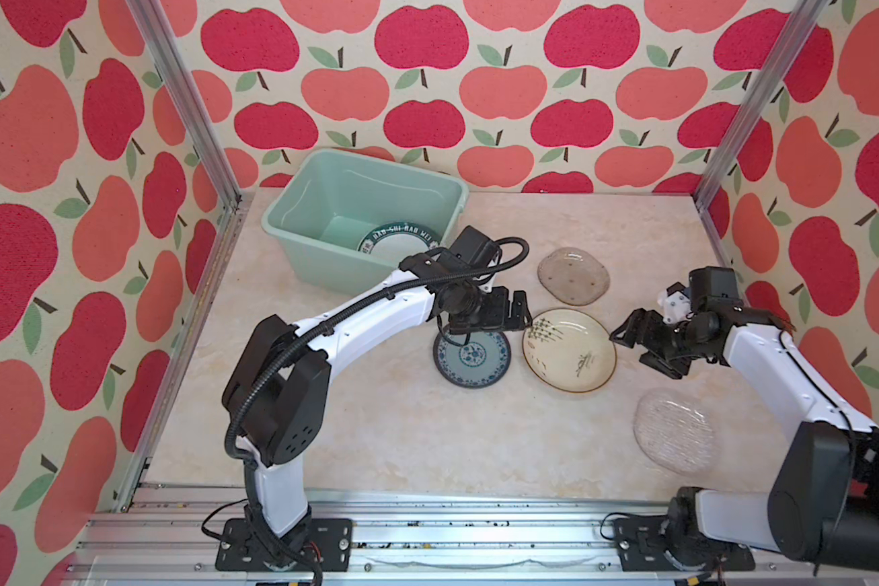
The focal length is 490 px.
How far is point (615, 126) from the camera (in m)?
1.132
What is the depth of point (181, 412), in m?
0.890
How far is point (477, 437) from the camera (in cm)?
86.0
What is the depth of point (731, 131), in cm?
110.0
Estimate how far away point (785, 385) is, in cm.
50.9
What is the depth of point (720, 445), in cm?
85.8
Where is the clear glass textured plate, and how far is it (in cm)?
(677, 431), 86.9 cm
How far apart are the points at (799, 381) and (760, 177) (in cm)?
68.9
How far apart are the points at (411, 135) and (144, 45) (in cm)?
54.7
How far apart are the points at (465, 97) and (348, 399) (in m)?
0.666
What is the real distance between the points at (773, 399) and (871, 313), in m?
0.428
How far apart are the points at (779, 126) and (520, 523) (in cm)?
90.6
